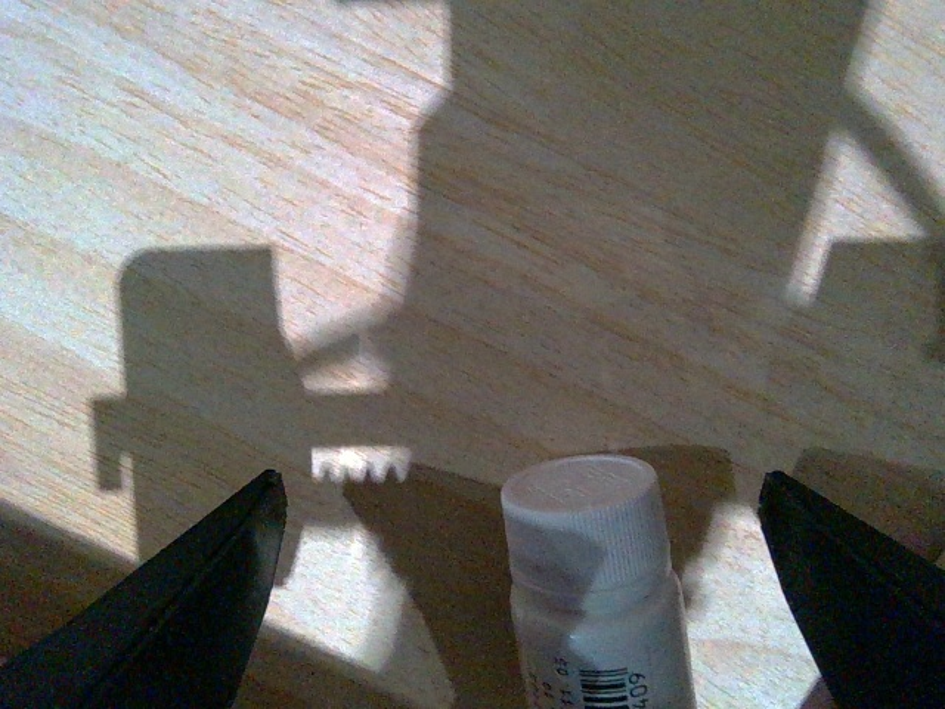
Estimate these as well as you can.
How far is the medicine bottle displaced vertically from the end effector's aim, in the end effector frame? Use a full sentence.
Looking through the wrist camera, the vertical separation between the gripper's forward line and the medicine bottle is 1.5 cm down.

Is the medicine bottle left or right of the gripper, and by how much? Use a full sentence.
Compared with the fingertips, the medicine bottle sits off to the side by 1.3 cm right.

